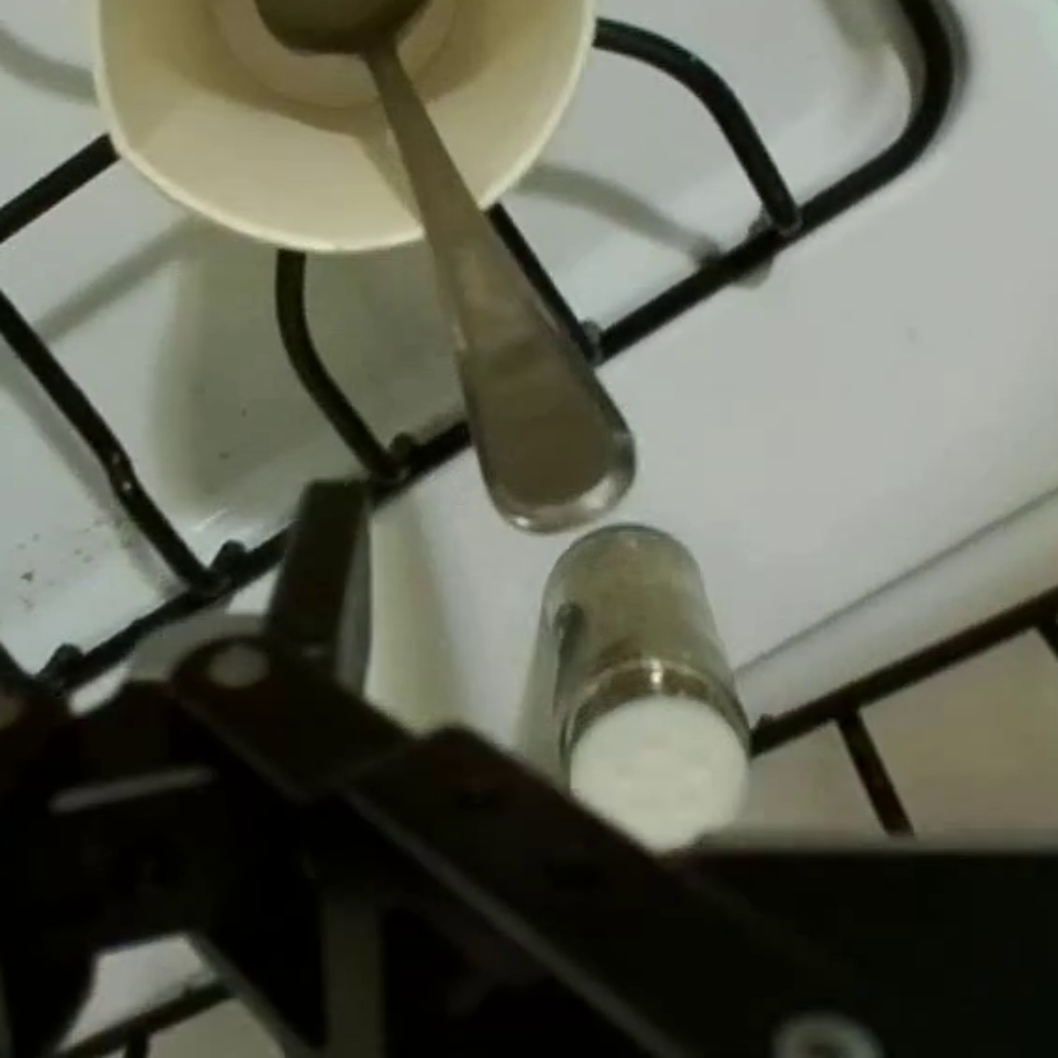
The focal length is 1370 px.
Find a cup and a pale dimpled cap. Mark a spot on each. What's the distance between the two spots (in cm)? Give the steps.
Cup: pixel (244, 118), depth ≈ 27.7 cm
Pale dimpled cap: pixel (660, 751), depth ≈ 29.2 cm
Offset across the image ≈ 15.7 cm
Depth offset = 29.2 - 27.7 = 1.5 cm
Straight-line distance = √(offset across the image² + depth offset²) = √(15.7² + 1.5²) = 15.8 cm
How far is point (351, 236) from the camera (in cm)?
24.2
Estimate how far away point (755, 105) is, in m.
0.358
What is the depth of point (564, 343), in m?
0.214
